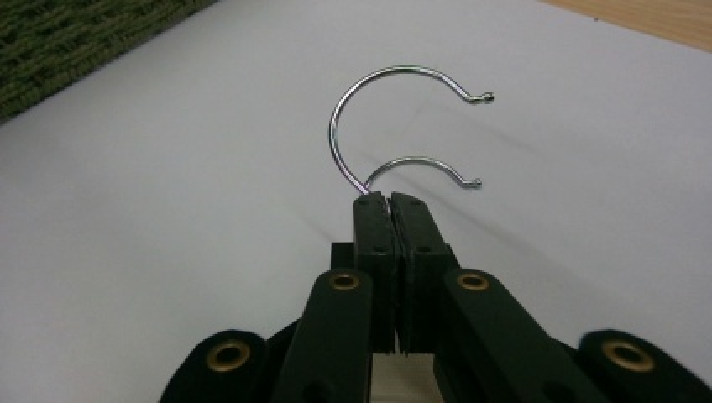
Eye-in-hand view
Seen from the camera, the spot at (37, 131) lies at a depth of 20.7 cm.
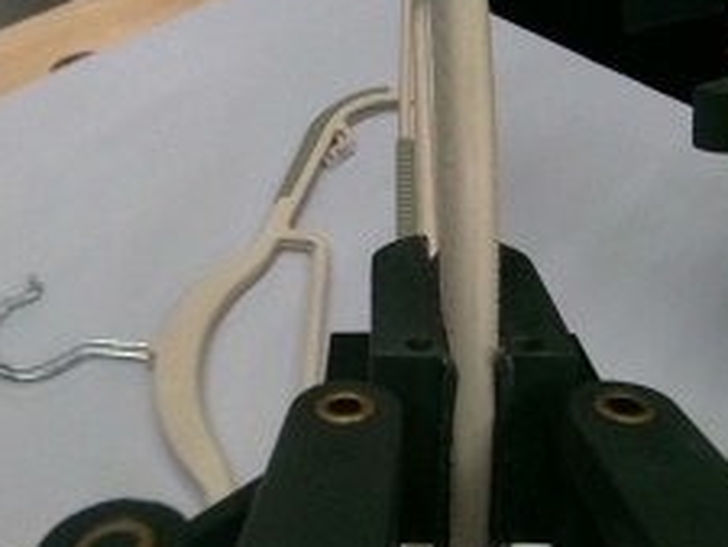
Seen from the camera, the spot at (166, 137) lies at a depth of 41.8 cm.
